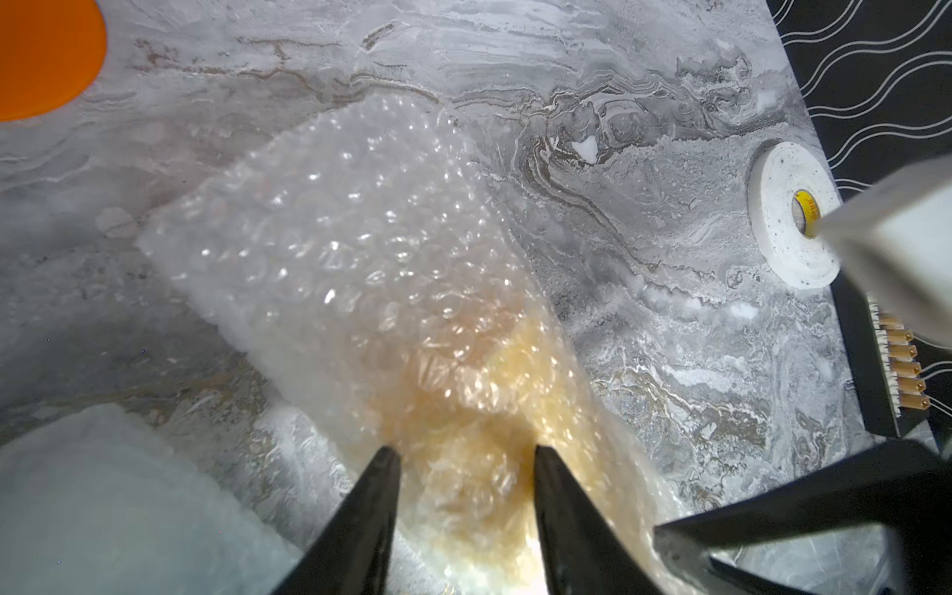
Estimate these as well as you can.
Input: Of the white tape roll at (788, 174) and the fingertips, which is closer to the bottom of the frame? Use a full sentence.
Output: The fingertips are closer to the bottom edge than the white tape roll at (788, 174).
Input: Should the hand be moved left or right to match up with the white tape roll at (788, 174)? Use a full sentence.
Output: The side of the gripper that the white tape roll at (788, 174) is on is the right.
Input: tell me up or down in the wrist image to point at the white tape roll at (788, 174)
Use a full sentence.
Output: To aim directly at the white tape roll at (788, 174), the end effector must shift, in its own camera frame, up.
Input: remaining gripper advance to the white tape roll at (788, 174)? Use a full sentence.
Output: The approach depth from the fingertips to the white tape roll at (788, 174) is about 240 mm.
